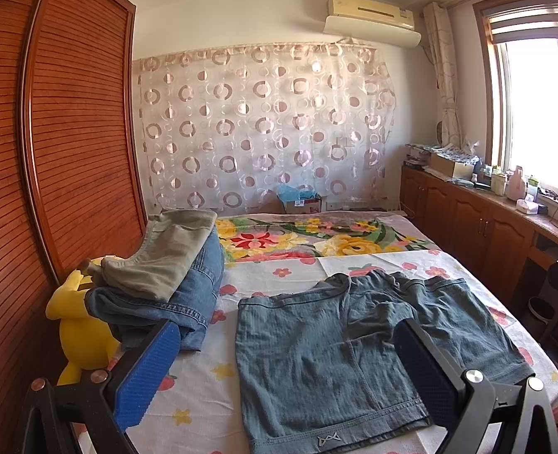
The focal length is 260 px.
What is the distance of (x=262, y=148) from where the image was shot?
2067mm

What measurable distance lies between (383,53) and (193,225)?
92.47 inches

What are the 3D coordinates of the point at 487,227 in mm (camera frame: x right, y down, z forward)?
(1316, -37, 1239)

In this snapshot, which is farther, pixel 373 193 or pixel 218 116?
pixel 373 193

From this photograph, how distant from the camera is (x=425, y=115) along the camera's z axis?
2.015 m

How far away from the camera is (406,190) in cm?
218.9

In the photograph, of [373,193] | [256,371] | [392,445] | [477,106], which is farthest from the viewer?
[373,193]

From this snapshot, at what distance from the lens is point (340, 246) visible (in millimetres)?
1237

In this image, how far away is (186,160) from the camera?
6.658 ft

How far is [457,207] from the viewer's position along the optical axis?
152.6cm

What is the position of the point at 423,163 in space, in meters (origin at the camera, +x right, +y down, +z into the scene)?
(1.251, -0.586, 1.956)

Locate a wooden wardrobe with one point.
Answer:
(43, 159)

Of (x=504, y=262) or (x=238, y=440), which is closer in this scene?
(x=238, y=440)

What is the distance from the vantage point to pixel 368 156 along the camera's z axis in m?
2.144

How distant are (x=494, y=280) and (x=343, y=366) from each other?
1.566m

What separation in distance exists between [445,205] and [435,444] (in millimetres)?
1906

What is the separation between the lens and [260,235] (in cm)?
134.3

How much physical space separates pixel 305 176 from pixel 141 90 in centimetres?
165.0

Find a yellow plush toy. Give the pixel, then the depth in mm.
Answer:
[80, 326], 426 mm
